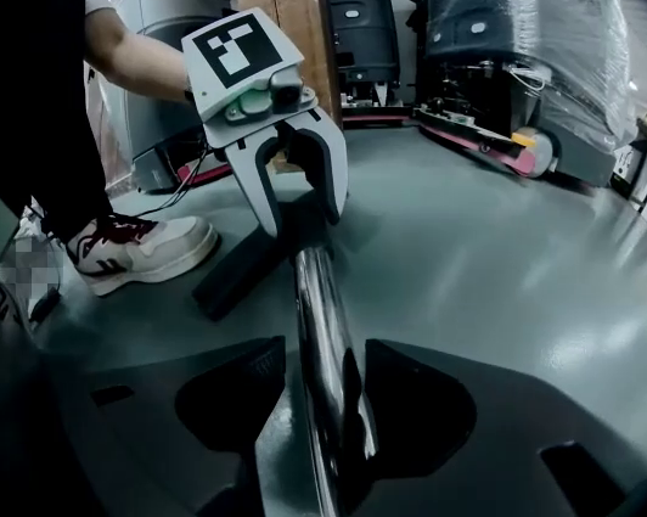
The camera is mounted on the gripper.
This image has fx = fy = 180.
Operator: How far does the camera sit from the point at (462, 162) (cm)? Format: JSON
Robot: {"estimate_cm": 39}
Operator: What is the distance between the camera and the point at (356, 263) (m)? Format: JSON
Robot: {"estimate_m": 0.20}
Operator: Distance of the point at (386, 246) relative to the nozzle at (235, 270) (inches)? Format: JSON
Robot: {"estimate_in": 7}
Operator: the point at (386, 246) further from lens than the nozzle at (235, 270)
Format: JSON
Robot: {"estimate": true}
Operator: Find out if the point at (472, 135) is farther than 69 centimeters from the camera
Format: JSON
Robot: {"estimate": false}
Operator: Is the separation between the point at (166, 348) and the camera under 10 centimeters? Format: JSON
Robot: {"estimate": false}
